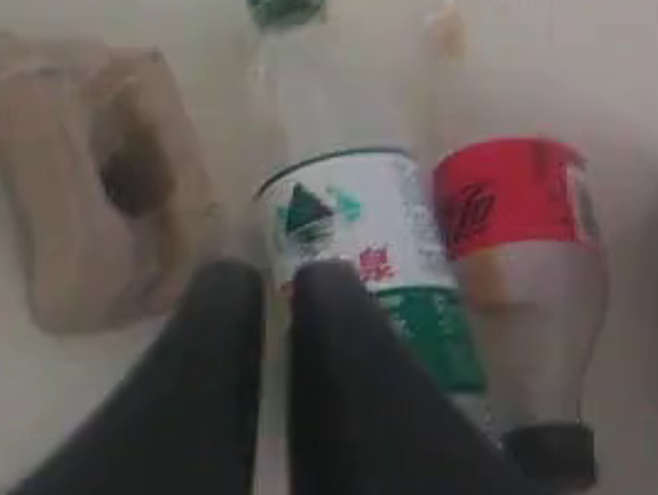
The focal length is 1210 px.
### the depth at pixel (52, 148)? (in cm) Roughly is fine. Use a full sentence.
Pixel (52, 148) sits 41 cm from the camera.

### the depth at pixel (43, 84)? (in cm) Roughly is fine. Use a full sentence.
Pixel (43, 84) sits 44 cm from the camera.

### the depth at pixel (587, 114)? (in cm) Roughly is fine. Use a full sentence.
Pixel (587, 114) sits 58 cm from the camera.

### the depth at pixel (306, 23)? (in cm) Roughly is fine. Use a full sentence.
Pixel (306, 23) sits 46 cm from the camera.

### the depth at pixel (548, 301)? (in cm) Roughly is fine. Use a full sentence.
Pixel (548, 301) sits 47 cm from the camera.

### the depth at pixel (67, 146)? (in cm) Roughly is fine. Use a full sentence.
Pixel (67, 146) sits 42 cm from the camera.

